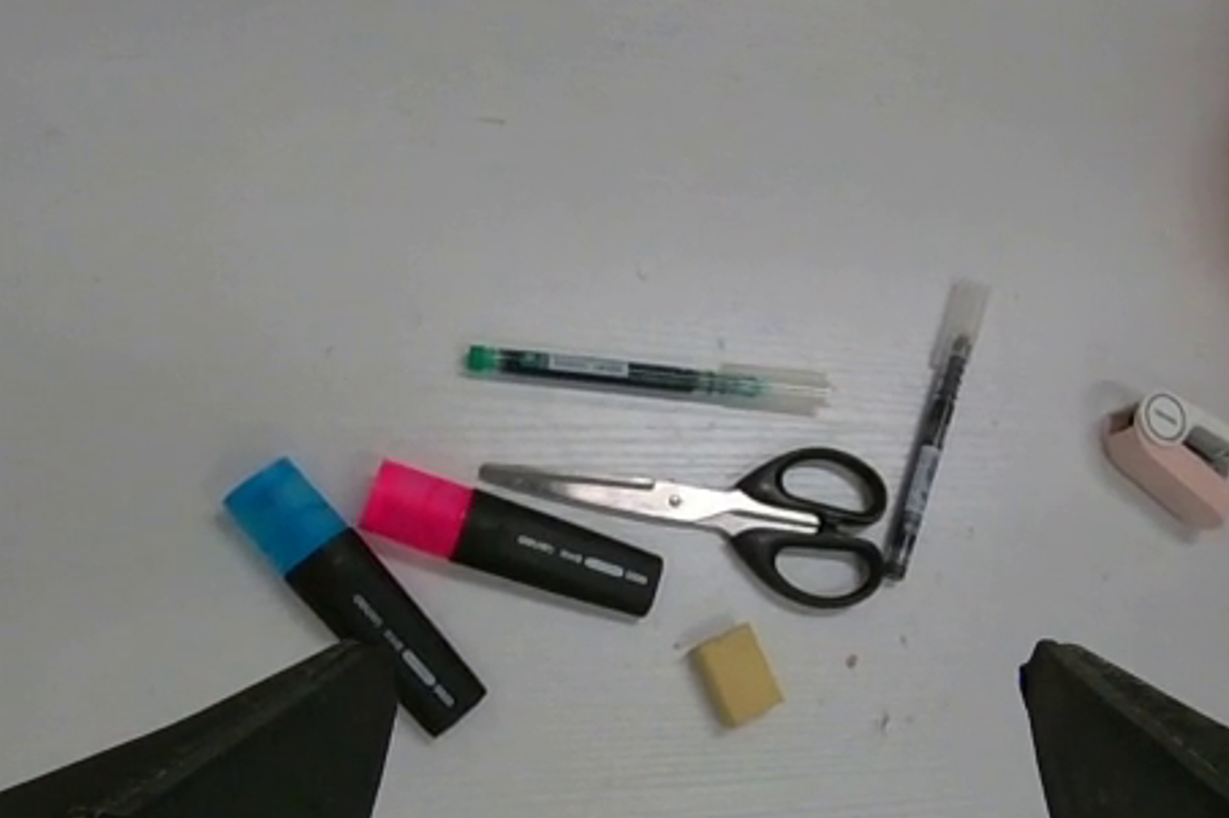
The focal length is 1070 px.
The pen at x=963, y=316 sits 46 centimetres from the camera.
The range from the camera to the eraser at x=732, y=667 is 39 centimetres.
